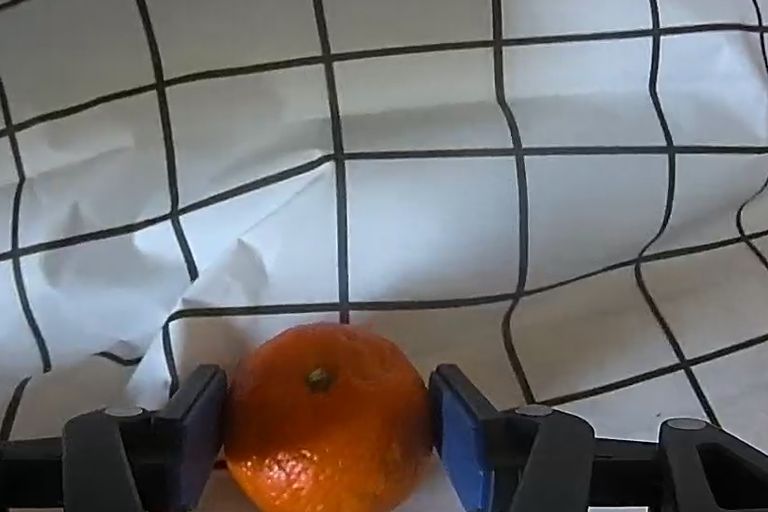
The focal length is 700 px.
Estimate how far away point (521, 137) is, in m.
0.18
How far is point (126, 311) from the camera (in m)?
0.18
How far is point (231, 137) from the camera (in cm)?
18.5
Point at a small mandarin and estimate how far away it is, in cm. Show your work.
Position in the image: (326, 427)
Edge pixels: (228, 419), (430, 436)
Span in pixels = sqrt((430 - 228)^2 + (436 - 419)^2) = 203 px
Physical span: about 3.8 cm
Depth = focal length * physical span / span in pixels = 700 * 3.8 / 203 = 13.1 cm
